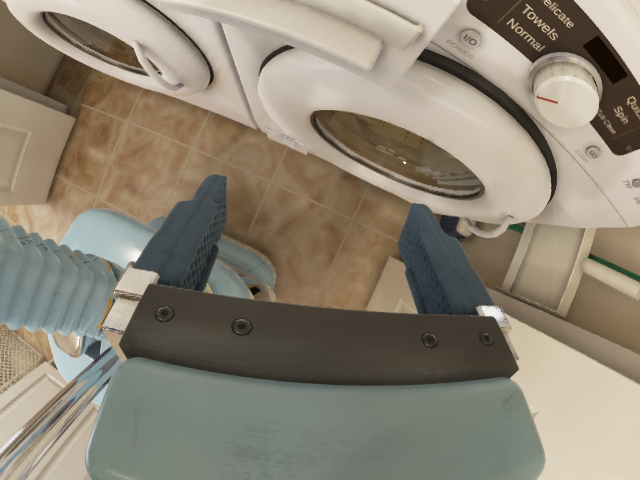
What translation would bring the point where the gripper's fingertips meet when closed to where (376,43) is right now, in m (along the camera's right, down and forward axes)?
(0.036, -0.106, 0.001)

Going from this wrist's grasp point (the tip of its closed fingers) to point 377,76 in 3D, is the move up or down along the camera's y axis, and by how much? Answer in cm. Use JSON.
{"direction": "up", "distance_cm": 10.2}

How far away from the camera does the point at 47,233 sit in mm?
934

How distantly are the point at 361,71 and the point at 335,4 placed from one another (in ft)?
0.195

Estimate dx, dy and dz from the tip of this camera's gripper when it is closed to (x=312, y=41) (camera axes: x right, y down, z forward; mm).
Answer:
(-3, -103, -3)

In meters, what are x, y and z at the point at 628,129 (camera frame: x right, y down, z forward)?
(0.320, -0.115, 0.173)

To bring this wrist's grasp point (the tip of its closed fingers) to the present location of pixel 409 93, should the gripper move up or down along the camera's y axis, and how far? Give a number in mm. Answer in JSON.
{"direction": "up", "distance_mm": 134}

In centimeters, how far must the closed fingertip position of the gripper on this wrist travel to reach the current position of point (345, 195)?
93.0

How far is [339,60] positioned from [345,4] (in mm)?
54

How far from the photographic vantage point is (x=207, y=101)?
0.783 m

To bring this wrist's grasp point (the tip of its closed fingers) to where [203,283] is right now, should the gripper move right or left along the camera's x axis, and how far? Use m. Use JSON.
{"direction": "left", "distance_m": 0.045}

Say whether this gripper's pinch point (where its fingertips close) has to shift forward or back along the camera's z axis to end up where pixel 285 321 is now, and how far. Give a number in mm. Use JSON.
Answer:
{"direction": "back", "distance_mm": 89}

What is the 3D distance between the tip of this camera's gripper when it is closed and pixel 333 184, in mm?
924

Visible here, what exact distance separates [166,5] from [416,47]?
0.197 meters

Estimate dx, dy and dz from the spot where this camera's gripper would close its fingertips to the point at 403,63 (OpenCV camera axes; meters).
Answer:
(0.056, -0.101, 0.014)

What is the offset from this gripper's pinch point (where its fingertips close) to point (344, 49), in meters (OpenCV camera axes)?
(0.016, -0.099, -0.001)

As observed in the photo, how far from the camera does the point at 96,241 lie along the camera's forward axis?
1.618 ft

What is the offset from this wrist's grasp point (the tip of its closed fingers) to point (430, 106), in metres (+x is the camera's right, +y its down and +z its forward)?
(0.114, -0.122, 0.117)

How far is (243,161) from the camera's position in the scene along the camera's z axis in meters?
1.012

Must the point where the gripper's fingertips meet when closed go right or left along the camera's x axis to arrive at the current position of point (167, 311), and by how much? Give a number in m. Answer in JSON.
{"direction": "left", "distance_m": 0.033}
